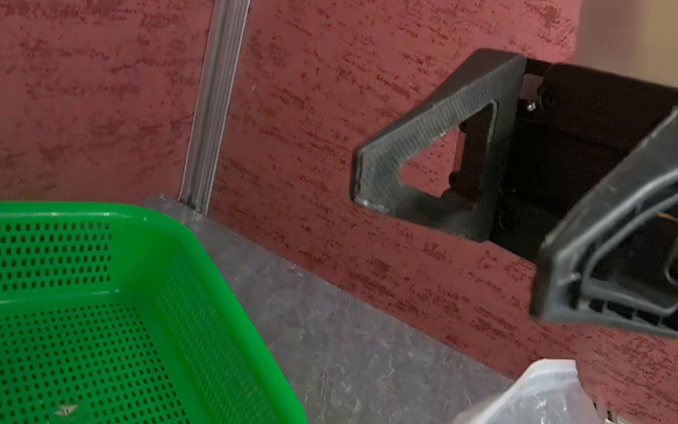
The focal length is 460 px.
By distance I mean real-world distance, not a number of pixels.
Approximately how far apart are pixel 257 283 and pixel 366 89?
31.4 cm

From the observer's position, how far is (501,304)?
2.351 feet

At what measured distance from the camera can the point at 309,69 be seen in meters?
0.75

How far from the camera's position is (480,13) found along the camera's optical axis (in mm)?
624

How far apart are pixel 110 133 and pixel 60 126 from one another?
2.76 inches

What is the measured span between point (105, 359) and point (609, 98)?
0.54 meters

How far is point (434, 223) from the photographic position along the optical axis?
5.75 inches

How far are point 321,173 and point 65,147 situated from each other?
0.32m

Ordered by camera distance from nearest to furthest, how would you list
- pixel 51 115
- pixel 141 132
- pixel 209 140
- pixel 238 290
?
pixel 51 115
pixel 238 290
pixel 141 132
pixel 209 140

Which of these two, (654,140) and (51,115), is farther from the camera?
(51,115)

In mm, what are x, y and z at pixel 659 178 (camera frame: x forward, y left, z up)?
(90, -71, 8)

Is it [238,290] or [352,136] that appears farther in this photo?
[352,136]

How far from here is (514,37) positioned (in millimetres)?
612

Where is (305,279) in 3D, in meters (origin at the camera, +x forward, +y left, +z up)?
(0.753, 0.045, -0.101)

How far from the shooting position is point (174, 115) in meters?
0.78

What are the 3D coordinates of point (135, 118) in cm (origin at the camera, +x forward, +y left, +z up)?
(71.2, 25.5, 11.1)

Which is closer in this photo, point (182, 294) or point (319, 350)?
point (182, 294)

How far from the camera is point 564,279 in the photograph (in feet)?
0.28

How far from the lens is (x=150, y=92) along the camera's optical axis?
0.72 meters

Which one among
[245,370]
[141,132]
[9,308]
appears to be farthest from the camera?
[141,132]

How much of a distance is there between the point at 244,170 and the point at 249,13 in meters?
0.23

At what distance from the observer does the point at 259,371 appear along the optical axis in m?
0.45

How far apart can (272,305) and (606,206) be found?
2.046ft
